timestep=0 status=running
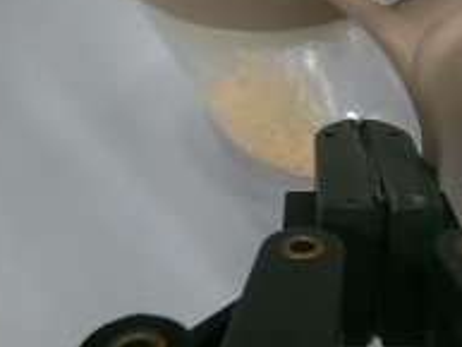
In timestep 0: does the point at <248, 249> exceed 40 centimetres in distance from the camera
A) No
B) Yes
A)
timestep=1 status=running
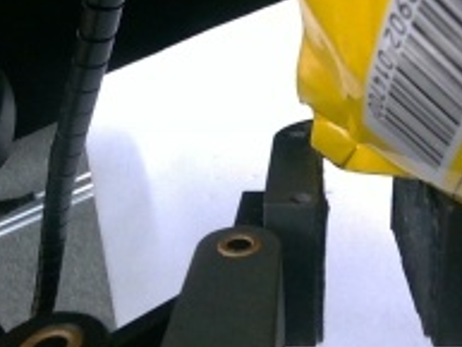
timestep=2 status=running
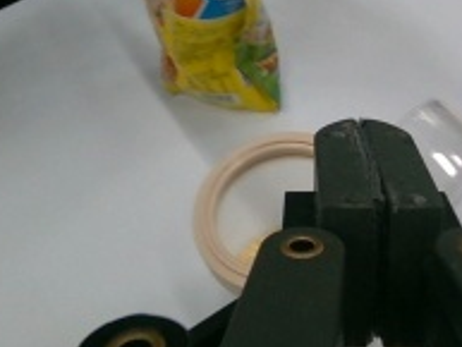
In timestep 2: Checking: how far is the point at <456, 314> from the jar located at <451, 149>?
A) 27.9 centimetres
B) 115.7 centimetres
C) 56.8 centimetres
A)
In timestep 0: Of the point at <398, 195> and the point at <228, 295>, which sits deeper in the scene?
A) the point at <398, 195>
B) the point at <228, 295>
B)
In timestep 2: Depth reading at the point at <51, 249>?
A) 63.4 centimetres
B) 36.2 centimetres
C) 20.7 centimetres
B)
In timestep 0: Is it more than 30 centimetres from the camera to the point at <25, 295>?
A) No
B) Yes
A)
